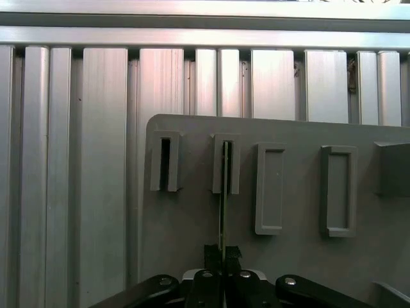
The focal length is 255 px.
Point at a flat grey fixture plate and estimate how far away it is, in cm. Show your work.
Position in the image: (186, 225)
Endpoints: (274, 280), (283, 120)
Apparent size = √((283 − 274)² + (280 − 120)²) = 160 px
Physical size ≈ 10.8 cm
Distance from the camera = focal length × physical size / apparent size = 255 × 10.8 / 160 = 17.2 cm
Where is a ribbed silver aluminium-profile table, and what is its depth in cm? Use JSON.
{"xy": [102, 128], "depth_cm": 17.7}
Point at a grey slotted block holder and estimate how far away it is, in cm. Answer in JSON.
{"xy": [235, 168], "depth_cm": 14.7}
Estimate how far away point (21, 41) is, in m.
0.18
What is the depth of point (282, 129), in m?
0.17
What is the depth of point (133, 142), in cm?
17.8
